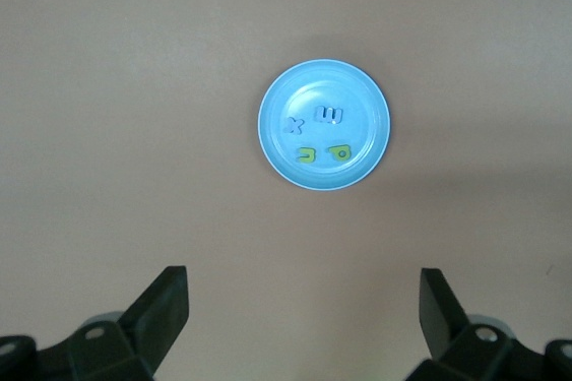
Estimate the round bright blue plate's real width, not how big it looks in the image. Give it in metres. No need to be exact. Reply in plain English.
About 0.20 m.
What's the range from the camera to the round bright blue plate? Give it in metres. No need to be exact. Reply in plain English.
Its depth is about 0.60 m.
